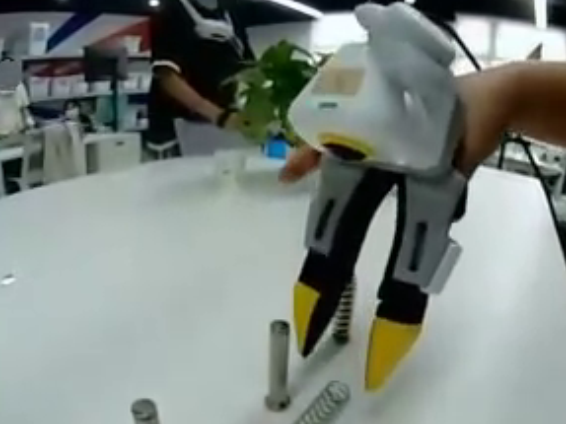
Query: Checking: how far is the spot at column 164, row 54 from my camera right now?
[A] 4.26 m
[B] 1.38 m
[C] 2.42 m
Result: B
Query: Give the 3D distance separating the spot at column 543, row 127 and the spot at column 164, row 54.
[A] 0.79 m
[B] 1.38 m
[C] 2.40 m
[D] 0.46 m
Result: B
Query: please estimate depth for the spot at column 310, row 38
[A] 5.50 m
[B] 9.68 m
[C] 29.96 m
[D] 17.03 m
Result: A
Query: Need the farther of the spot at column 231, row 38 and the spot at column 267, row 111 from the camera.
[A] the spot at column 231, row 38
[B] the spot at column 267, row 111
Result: A
